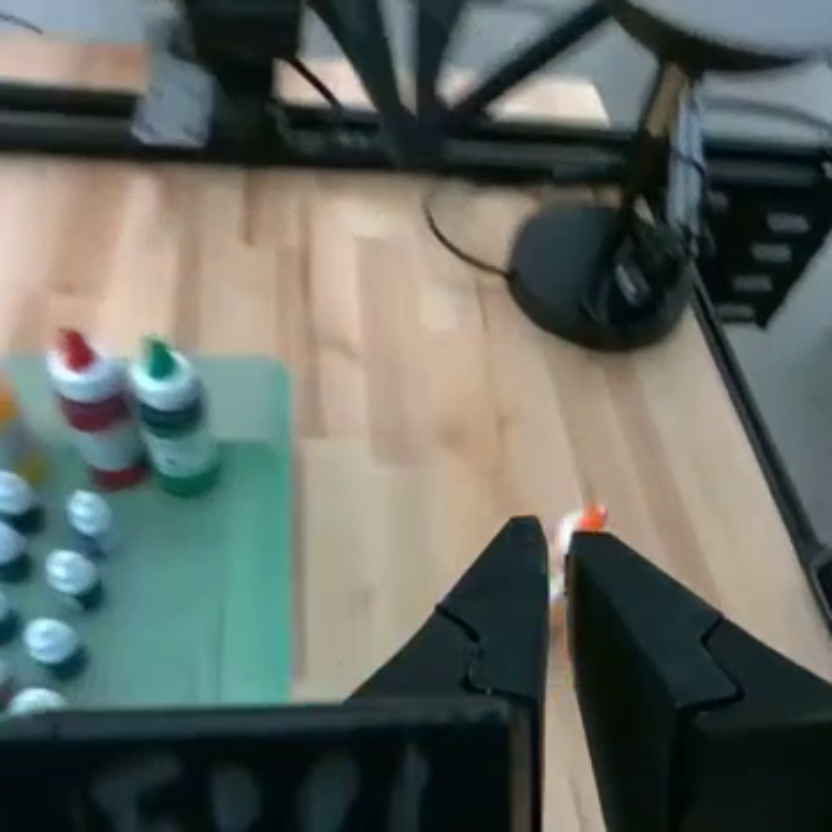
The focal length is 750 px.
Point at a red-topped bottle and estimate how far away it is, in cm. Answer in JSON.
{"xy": [86, 373], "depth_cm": 36.7}
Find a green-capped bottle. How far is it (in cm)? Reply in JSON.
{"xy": [162, 377], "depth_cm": 37.1}
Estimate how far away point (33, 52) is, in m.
0.665
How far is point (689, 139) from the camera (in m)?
0.624
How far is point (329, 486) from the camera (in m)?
0.466
